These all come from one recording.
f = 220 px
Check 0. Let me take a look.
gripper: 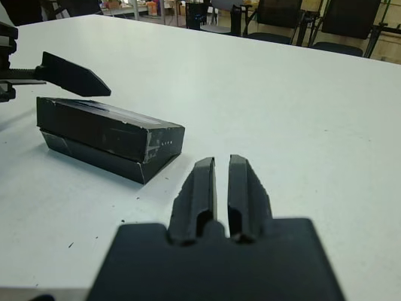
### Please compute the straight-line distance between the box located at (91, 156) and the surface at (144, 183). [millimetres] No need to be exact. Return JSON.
{"answer_mm": 51}

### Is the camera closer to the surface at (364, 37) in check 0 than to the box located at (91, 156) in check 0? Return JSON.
{"answer": false}

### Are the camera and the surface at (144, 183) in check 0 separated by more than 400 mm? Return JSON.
{"answer": false}

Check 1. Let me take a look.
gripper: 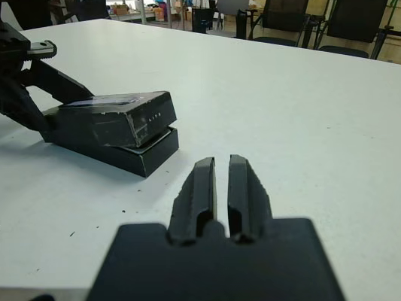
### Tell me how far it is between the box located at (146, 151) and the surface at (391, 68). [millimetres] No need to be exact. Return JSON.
{"answer_mm": 538}

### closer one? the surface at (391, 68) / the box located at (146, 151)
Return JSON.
{"answer": "box located at (146, 151)"}

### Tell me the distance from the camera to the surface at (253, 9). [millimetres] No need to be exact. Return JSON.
{"answer_mm": 2114}

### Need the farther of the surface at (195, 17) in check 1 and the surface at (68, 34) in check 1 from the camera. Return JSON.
{"answer": "surface at (195, 17) in check 1"}

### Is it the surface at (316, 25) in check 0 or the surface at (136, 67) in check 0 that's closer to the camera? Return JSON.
{"answer": "surface at (136, 67) in check 0"}

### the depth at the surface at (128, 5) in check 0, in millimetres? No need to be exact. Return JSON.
{"answer_mm": 3305}

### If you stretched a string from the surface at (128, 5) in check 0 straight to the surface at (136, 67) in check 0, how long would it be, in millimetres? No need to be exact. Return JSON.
{"answer_mm": 3544}

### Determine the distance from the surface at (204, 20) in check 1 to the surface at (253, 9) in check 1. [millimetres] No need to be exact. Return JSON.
{"answer_mm": 1163}

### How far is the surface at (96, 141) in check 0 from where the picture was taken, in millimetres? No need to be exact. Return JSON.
{"answer_mm": 177}

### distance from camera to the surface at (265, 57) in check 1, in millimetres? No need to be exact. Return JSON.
{"answer_mm": 476}

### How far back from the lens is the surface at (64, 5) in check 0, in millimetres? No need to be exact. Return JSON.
{"answer_mm": 2051}

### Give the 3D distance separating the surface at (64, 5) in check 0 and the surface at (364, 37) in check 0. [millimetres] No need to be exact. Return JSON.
{"answer_mm": 2434}

